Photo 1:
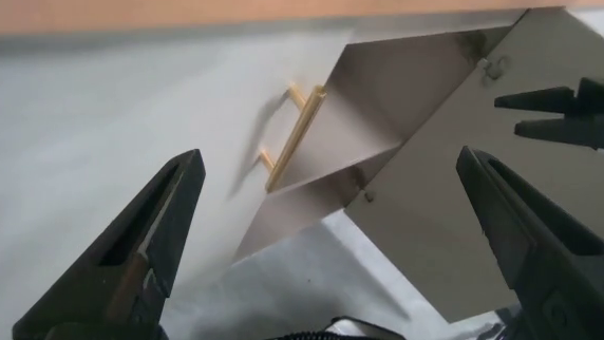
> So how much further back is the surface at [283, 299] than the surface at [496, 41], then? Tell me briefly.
Roughly 318 millimetres farther from the camera.
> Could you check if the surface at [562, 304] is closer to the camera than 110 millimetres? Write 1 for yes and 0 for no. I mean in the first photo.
1
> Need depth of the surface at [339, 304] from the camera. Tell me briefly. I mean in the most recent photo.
921 millimetres, roughly.
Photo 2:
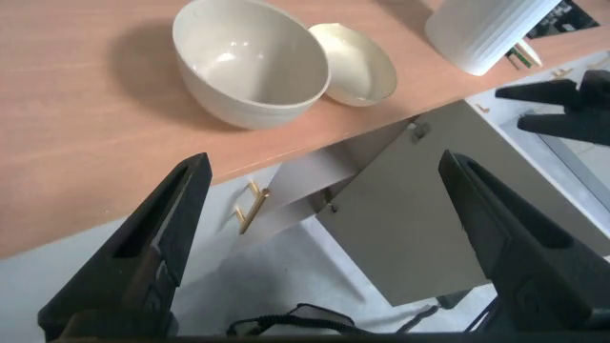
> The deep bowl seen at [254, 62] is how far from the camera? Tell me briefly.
That's 333 millimetres.
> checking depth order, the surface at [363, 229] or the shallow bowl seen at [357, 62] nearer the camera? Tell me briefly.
It's the shallow bowl seen at [357, 62].
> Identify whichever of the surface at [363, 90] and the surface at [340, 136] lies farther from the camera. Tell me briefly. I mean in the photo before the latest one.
The surface at [363, 90] is the more distant one.
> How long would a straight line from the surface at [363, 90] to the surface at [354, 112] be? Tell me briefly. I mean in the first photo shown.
Straight line: 95 millimetres.
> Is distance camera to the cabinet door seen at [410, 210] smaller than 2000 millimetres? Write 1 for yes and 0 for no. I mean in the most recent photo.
1
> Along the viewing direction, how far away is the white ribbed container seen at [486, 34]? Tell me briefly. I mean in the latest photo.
Close to 508 millimetres.
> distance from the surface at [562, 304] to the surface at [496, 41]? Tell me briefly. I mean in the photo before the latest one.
About 577 millimetres apart.
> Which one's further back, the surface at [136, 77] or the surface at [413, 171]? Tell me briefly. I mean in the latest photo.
The surface at [413, 171], it's more distant.
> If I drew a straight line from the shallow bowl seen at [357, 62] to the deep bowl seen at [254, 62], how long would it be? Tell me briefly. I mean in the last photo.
Somewhere around 150 millimetres.
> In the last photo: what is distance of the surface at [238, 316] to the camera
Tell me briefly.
Around 915 millimetres.
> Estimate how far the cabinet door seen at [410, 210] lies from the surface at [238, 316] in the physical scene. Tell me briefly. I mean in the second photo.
Just about 580 millimetres.
